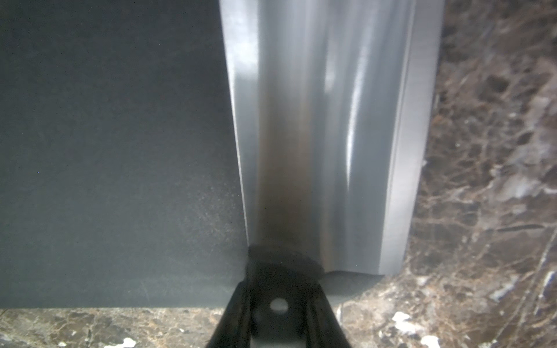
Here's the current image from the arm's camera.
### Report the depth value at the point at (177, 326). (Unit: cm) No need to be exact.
12

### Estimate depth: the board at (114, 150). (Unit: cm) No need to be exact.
8

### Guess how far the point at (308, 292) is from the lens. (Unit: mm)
83

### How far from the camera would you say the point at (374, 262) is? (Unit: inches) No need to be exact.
4

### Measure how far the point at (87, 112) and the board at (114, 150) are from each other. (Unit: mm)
15

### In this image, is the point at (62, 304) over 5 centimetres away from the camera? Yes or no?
Yes.

